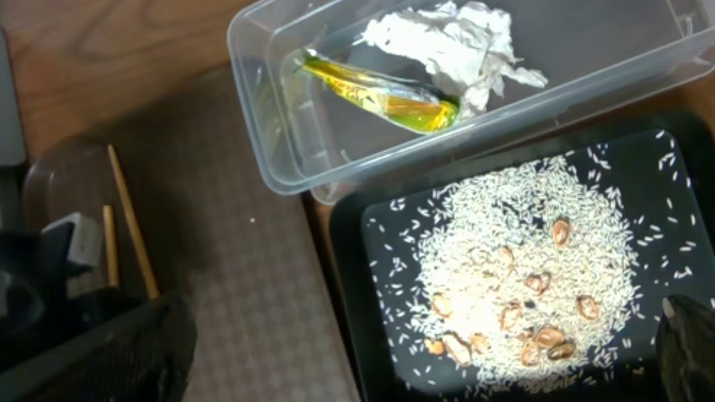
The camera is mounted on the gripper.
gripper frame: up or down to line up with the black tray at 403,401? down
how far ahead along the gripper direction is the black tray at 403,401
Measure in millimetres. 186 millimetres
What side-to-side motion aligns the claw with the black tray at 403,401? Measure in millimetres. 15 millimetres left
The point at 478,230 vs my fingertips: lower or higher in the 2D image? higher
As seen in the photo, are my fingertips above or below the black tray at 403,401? above
